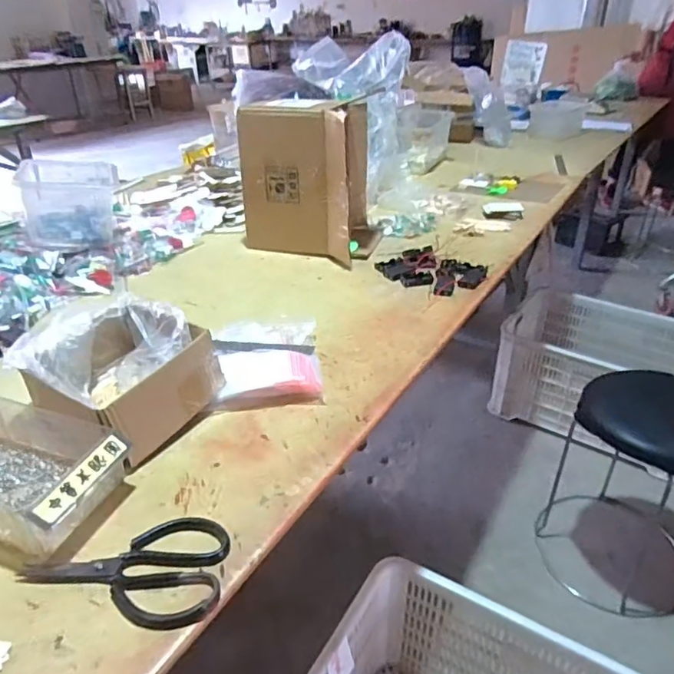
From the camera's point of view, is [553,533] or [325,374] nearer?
[325,374]

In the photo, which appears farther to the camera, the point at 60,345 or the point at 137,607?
the point at 60,345

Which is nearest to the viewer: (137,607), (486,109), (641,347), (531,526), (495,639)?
(137,607)

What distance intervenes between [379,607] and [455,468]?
2.172 feet

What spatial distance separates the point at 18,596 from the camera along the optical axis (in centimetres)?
48.6

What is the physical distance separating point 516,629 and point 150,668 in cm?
69.5

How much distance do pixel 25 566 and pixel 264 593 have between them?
828mm

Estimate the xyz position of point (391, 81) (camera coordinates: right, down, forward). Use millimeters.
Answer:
(173, -803, 1701)

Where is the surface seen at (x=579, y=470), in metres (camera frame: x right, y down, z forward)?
(0.703, 0.386, 1.566)

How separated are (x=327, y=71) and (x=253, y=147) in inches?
39.83

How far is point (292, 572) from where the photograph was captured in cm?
130.4

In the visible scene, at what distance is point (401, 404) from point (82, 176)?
1266 mm

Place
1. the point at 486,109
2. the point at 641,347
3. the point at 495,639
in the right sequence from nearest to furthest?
the point at 495,639, the point at 641,347, the point at 486,109

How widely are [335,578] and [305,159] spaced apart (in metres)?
0.992

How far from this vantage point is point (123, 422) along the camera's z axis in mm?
591

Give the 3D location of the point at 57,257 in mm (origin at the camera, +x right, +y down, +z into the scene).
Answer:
(-538, -153, 1039)

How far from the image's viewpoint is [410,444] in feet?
5.764

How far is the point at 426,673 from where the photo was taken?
3.614ft

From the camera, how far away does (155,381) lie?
2.050 feet

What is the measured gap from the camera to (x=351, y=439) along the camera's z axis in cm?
65.5

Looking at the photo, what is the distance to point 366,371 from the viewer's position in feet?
2.581

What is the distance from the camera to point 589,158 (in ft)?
6.499

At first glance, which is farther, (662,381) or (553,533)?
(553,533)
